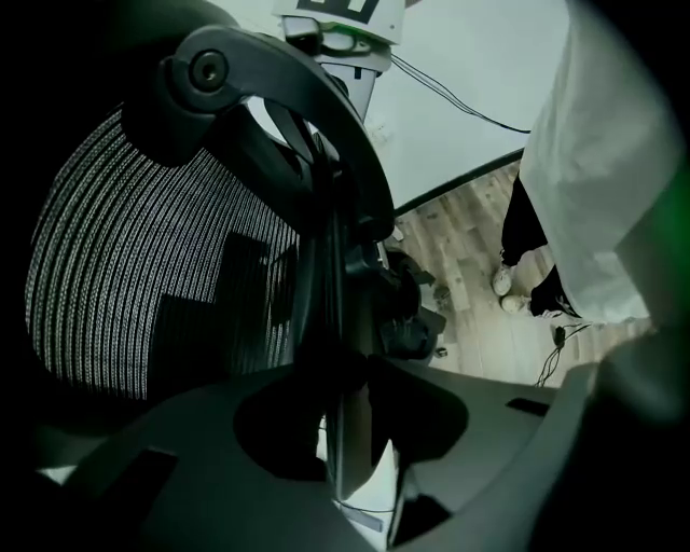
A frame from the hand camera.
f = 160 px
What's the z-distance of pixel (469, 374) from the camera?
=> 68.5 cm
